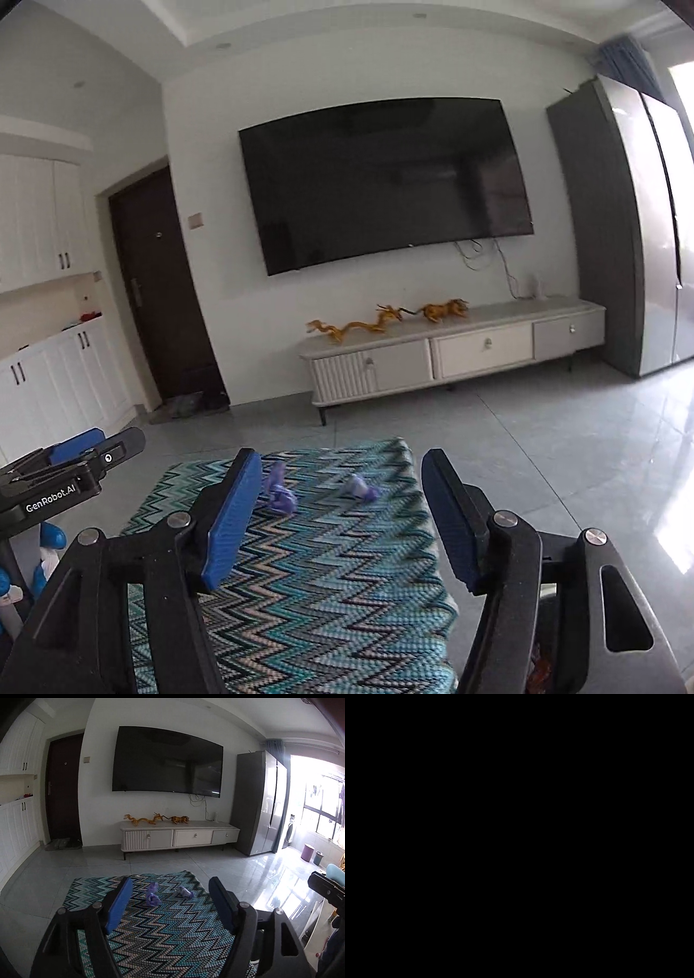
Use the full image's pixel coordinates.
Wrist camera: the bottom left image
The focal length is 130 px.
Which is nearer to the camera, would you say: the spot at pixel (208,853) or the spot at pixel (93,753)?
The spot at pixel (93,753)

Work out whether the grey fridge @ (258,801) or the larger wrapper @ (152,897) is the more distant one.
The grey fridge

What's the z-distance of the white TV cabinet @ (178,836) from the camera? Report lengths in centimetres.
Approximately 171 cm

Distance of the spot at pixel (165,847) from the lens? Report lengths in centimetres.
Approximately 170 cm

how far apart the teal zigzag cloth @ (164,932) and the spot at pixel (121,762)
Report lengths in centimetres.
Approximately 167 cm

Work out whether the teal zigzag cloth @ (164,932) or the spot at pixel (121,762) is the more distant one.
The spot at pixel (121,762)

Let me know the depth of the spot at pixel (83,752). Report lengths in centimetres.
Approximately 112 cm

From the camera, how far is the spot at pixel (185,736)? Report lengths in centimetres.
Approximately 139 cm

